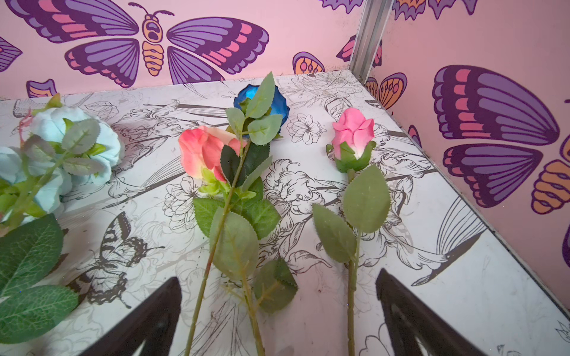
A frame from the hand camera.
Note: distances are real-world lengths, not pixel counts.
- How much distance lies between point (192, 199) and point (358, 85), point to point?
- 336 millimetres or so.
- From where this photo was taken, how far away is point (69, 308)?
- Point (69, 308) sits about 145 millimetres away.
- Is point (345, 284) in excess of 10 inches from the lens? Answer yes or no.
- No
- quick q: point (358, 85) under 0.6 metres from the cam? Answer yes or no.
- Yes
